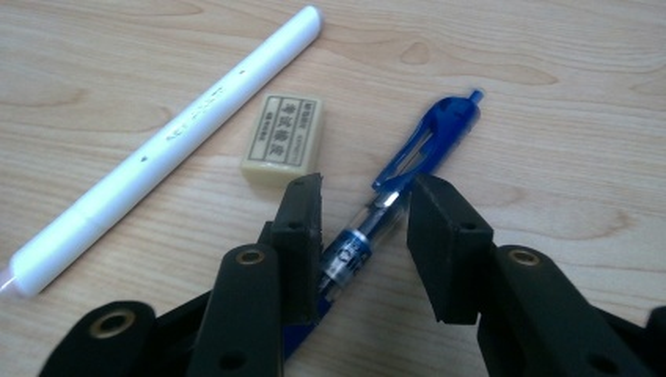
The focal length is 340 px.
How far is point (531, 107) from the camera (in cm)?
13.4
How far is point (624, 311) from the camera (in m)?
0.099
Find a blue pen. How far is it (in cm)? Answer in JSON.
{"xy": [446, 121], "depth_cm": 10.3}
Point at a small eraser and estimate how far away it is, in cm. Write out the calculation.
Location: (283, 148)
Endpoints: (274, 184), (292, 95)
Apparent span = sqrt((292 - 274)^2 + (184 - 95)^2) = 91 px
Actual span ≈ 3.3 cm
Distance from the camera = focal length * actual span / apparent span = 340 * 3.3 / 91 = 12.3 cm
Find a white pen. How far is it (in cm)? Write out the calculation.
Location: (65, 239)
Endpoints: (148, 139), (173, 167)
Apparent span = sqrt((173 - 148)^2 + (167 - 139)^2) = 38 px
Actual span ≈ 1.2 cm
Distance from the camera = focal length * actual span / apparent span = 340 * 1.2 / 38 = 10.7 cm
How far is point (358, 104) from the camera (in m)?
0.136
